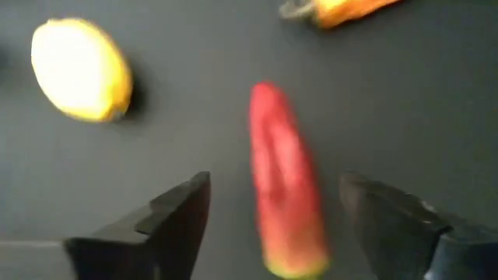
I'm aiming for the long red pepper: left or right from here?
Options: left | right
Answer: right
Does the TCP fall short of the long red pepper after 30 millimetres along its heading?
Options: No | Yes
Answer: No
